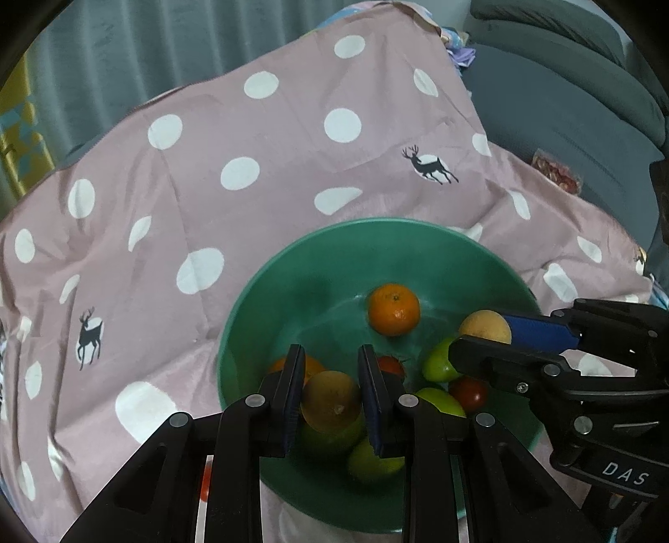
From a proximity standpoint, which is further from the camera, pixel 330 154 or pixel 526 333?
pixel 330 154

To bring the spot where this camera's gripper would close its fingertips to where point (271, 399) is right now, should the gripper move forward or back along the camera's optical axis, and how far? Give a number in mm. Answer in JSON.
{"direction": "back", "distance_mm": 49}

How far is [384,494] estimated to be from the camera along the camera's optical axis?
11.7 cm

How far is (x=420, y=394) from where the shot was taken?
0.157 metres

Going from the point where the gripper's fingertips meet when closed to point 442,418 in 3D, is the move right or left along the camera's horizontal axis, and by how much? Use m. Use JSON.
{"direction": "right", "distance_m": 0.034}

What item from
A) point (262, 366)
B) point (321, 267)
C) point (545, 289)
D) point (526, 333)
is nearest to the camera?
point (526, 333)

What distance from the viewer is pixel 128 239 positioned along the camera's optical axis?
1.102ft

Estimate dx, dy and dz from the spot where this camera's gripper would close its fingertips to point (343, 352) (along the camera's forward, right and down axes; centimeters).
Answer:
(7.6, 1.0, 2.1)

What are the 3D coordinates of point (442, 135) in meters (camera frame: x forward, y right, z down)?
(0.389, 0.204, -0.280)

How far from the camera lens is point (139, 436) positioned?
159 mm

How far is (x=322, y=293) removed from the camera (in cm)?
21.7

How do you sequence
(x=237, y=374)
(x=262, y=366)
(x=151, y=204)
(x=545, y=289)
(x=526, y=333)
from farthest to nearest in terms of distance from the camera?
1. (x=151, y=204)
2. (x=545, y=289)
3. (x=262, y=366)
4. (x=237, y=374)
5. (x=526, y=333)

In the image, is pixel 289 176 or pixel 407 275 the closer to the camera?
pixel 407 275

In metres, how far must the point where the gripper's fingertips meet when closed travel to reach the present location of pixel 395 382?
0.047

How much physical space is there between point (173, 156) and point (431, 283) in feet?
1.483

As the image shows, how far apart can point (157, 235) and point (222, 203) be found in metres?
0.114

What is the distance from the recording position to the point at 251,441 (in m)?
0.061

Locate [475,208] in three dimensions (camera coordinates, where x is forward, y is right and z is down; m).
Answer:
(0.339, 0.220, -0.118)

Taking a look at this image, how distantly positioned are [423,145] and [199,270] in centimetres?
42.2

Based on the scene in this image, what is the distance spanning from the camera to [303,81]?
1.227ft

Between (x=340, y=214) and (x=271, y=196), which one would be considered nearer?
(x=340, y=214)

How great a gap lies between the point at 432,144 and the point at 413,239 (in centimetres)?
32.3

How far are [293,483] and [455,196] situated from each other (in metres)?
0.408

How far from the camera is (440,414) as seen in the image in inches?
2.70

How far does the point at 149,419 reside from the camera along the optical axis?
0.165 meters

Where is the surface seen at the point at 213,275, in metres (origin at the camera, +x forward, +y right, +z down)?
(0.273, -0.136, -0.011)

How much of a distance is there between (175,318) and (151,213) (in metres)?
0.231
